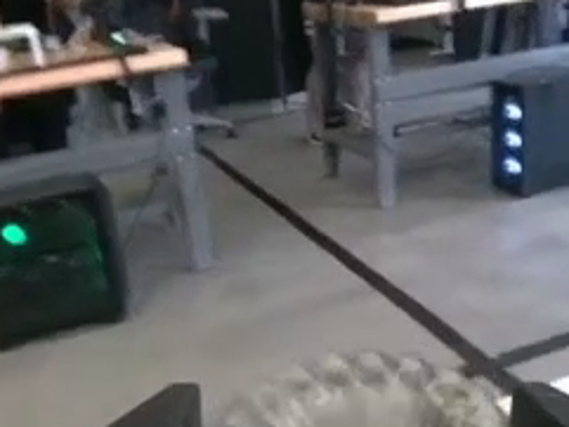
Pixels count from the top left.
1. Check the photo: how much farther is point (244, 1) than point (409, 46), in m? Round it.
0.8 meters
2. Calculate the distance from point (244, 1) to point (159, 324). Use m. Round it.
2.4 meters
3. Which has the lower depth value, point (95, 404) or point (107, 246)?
point (95, 404)
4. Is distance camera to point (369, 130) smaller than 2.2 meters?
no
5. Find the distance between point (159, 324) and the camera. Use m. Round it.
2.6 meters
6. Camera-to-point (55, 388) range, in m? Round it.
2.3 meters
